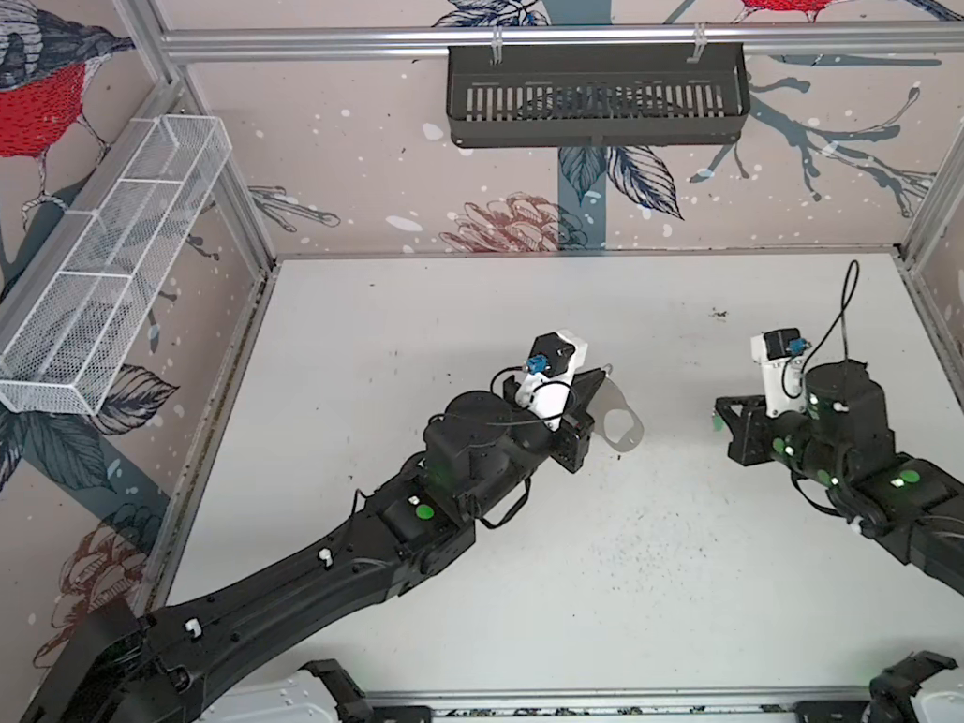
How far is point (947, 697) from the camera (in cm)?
60.8
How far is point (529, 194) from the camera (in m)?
1.21
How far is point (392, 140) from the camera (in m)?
1.11
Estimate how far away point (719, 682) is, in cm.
78.8
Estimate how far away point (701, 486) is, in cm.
95.6
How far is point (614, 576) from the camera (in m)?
0.87
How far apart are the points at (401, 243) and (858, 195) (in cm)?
83.1
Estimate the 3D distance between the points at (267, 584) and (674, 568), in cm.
54.5
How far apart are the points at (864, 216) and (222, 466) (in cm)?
114.6
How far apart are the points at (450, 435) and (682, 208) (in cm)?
80.5
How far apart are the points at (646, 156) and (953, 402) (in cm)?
61.6
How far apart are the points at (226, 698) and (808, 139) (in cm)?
107.0
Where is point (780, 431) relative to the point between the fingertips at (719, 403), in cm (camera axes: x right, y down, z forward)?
3.7, 1.4, -11.6
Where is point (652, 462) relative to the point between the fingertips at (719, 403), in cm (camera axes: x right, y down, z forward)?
-5.9, 10.5, 15.1
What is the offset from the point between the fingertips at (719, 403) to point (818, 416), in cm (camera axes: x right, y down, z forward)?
4.8, -1.3, -18.8
